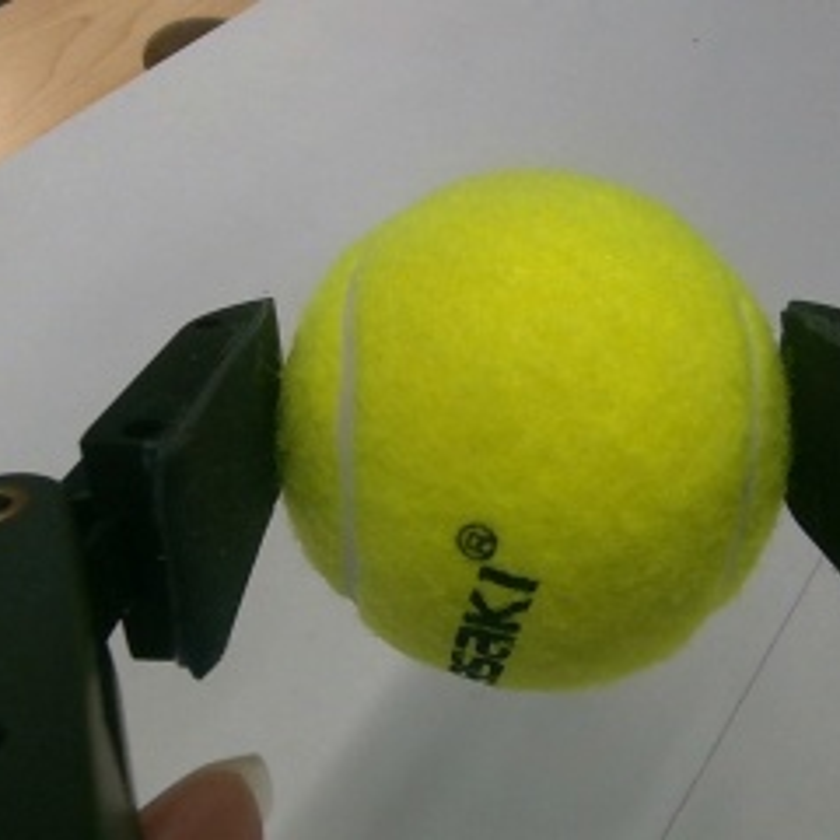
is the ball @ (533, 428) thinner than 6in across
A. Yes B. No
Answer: A.
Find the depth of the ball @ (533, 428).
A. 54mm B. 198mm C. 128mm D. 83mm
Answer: D.
